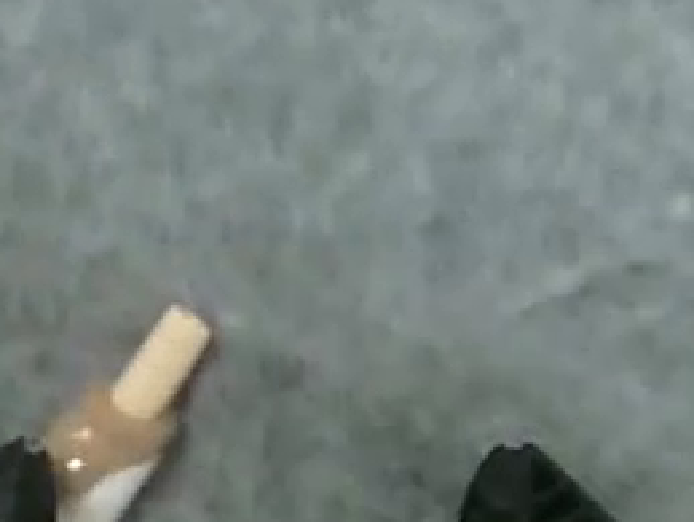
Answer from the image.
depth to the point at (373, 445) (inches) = 5.2
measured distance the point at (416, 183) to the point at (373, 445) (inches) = 1.1
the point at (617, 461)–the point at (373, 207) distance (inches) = 1.5
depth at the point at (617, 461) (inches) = 5.3
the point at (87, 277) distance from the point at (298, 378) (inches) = 1.0
